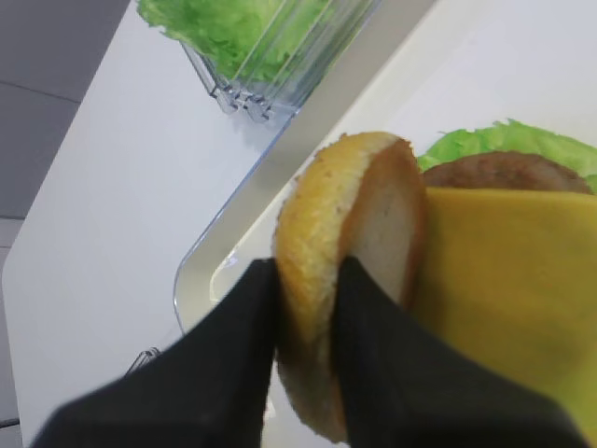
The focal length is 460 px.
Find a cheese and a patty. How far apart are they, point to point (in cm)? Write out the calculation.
Cheese: pixel (513, 288), depth ≈ 15.4 cm
Patty: pixel (503, 173), depth ≈ 15.9 cm
Gap across the image ≈ 3.9 cm
Depth gap = 15.9 - 15.4 = 0.5 cm
Straight-line distance = sqrt(gap across the image^2 + depth gap^2) = sqrt(3.9^2 + 0.5^2) = 3.9 cm
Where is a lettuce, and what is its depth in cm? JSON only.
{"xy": [503, 141], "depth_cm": 18.4}
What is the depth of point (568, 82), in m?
0.196
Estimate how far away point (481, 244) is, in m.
0.162
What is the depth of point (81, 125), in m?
0.573
